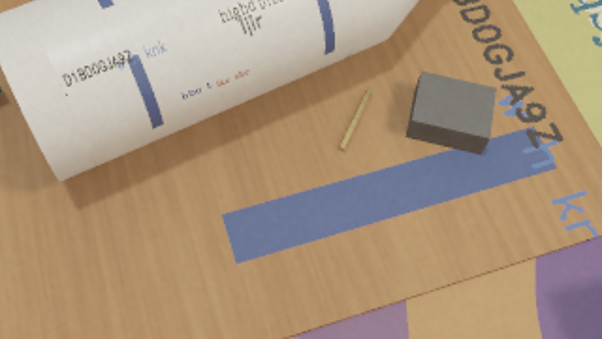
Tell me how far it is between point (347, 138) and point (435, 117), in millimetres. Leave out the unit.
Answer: 38
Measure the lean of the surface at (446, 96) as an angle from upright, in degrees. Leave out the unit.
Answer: 90
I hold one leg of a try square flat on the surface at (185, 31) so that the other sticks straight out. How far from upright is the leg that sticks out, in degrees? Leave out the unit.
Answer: 33
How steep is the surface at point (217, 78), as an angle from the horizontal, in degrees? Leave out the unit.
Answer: 70
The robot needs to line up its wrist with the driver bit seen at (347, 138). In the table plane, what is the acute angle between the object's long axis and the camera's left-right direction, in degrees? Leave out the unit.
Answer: 66
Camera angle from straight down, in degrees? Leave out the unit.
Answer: 27
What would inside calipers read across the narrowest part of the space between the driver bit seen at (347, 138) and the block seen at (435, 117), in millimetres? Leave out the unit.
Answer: 18
